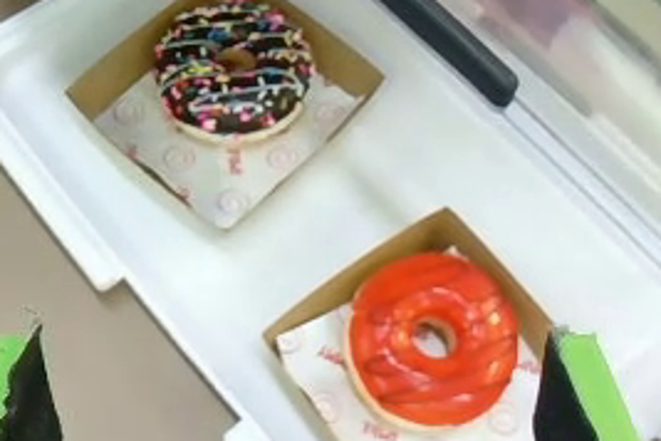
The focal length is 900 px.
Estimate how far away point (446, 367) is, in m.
0.44
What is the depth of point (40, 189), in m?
0.48
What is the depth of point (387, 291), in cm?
45.5
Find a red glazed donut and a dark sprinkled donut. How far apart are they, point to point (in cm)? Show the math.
Red glazed donut: at (432, 291), depth ~ 45.2 cm
Dark sprinkled donut: at (233, 63), depth ~ 52.1 cm
Gap across the image ~ 16.0 cm
Depth gap = 52.1 - 45.2 = 6.9 cm
Distance = sqrt(gap across the image**2 + depth gap**2) = sqrt(16.0**2 + 6.9**2) = 17.4 cm
